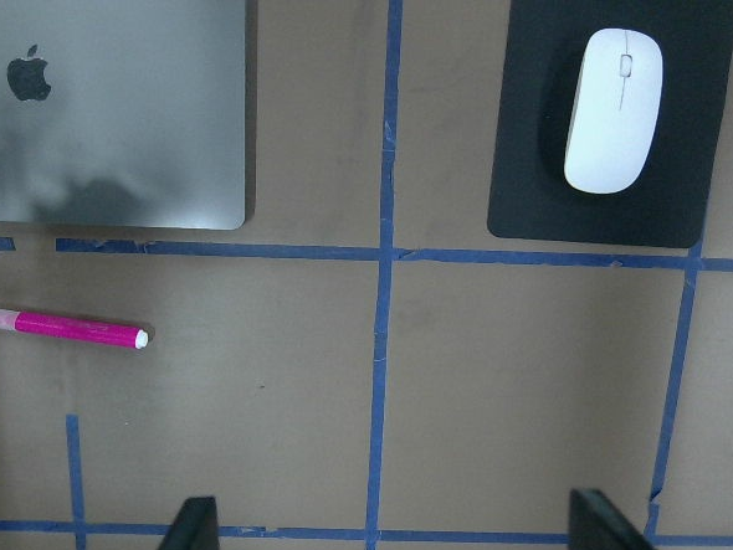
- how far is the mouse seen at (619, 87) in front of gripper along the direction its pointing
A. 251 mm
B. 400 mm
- A
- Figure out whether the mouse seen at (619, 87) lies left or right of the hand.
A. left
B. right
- B
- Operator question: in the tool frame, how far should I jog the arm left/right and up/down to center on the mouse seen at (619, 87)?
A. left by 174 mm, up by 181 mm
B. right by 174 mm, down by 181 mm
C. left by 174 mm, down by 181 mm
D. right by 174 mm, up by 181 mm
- D
